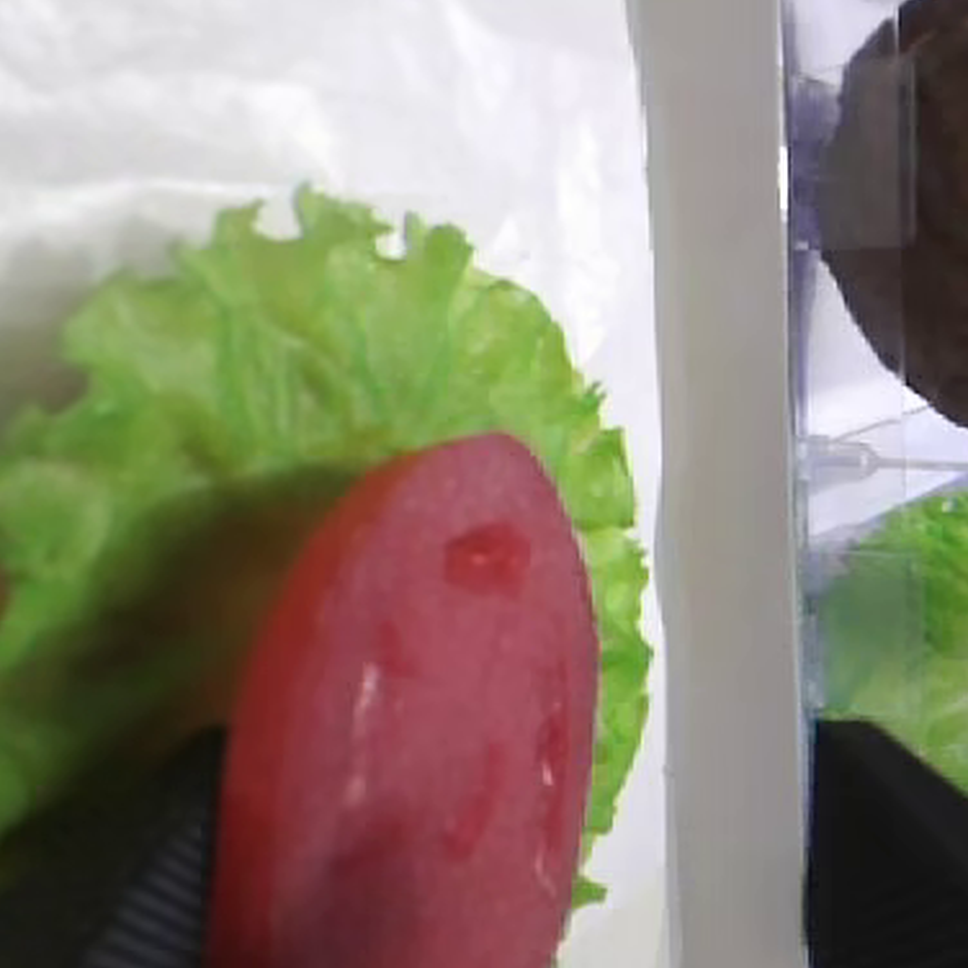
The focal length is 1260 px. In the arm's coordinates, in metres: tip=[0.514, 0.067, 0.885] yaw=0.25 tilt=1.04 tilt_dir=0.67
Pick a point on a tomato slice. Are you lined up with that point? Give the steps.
Tomato slice: pixel (400, 812)
Spot straight below the gripper: (468, 800)
Gap right in the picture ~ -0.013 m
Gap up in the picture ~ 0.001 m
Picture right, in the arm's axes = (cos(yaw), sin(yaw)) = (cos(0.25), sin(0.25)) = (0.969, 0.247)
Picture up, in the arm's axes = (-sin(yaw), cos(yaw)) = (-0.247, 0.969)
Move = gap right * picture right + gap up * picture up = -0.013 * (0.969, 0.247) + 0.001 * (-0.247, 0.969) = (-0.013, -0.002) m
New position = tip + move = (0.514, 0.067) + (-0.013, -0.002) = (0.501, 0.065) m
Distance to move = sqrt((-0.013)**2 + (-0.002)**2) = 0.013 m
Lined up (within 0.02 m)? 0.013 < 0.02, so yes
